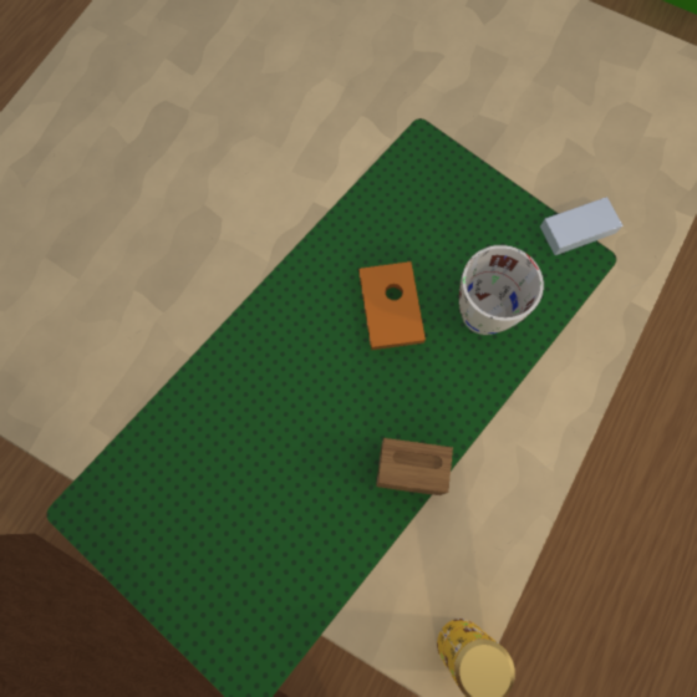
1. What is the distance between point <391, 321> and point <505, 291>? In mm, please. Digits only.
145
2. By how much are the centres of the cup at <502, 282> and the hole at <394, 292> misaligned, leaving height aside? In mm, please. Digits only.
115
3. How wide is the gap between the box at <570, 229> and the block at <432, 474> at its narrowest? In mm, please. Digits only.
293
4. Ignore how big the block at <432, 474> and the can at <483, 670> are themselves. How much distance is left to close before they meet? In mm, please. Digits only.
131
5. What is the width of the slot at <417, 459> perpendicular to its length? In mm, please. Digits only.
14
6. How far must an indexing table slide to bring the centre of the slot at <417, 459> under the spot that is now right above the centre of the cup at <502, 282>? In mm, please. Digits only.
211
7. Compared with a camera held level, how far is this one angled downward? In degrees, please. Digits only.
74
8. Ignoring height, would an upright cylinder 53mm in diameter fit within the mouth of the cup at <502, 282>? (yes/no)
yes
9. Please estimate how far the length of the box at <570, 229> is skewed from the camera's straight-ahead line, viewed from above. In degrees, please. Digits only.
72
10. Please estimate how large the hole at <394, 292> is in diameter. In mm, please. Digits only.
23
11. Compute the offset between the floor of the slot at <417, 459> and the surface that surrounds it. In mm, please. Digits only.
6
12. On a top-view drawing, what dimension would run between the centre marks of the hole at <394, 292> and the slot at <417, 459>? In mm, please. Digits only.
211
